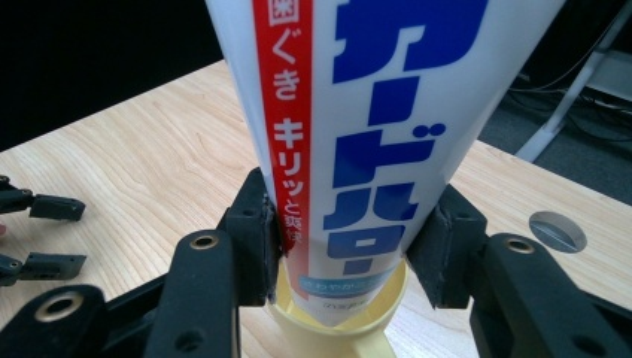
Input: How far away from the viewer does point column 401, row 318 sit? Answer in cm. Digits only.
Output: 25.8
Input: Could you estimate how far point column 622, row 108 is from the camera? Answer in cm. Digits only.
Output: 158.6
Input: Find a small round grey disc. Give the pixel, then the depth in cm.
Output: column 558, row 230, 32.9 centimeters
